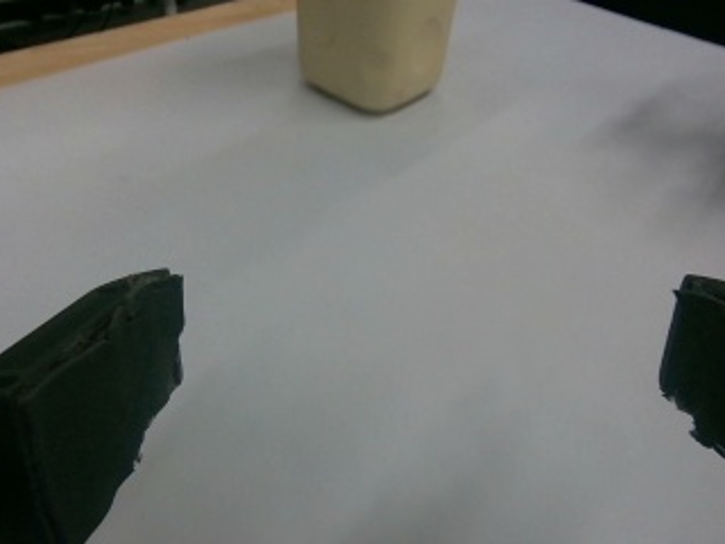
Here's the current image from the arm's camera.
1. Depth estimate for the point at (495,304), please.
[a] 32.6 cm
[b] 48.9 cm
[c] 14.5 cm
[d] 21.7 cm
d
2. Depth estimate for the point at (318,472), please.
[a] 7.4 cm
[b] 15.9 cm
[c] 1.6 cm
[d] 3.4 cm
b
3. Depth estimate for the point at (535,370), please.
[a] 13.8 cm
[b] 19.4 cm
b
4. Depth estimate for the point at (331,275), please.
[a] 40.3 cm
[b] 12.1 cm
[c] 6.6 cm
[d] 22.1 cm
d
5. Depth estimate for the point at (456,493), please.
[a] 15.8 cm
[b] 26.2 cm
a
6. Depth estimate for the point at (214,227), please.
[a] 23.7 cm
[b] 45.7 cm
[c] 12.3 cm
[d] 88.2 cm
a
